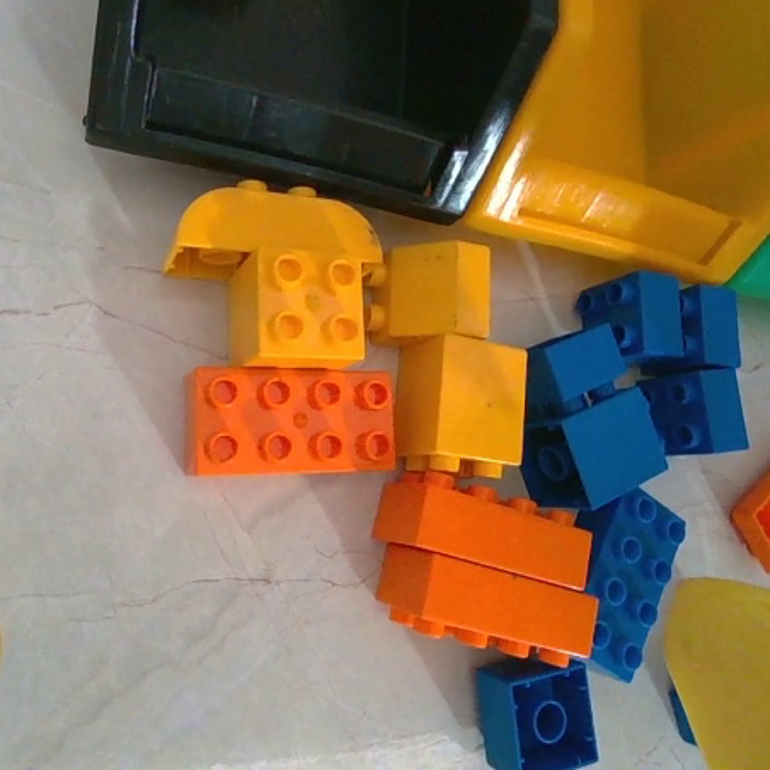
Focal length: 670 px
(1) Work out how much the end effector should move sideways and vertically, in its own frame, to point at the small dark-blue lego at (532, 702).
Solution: Right by 0.067 m; down by 0.121 m
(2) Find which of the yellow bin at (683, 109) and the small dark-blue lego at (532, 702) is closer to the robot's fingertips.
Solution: The small dark-blue lego
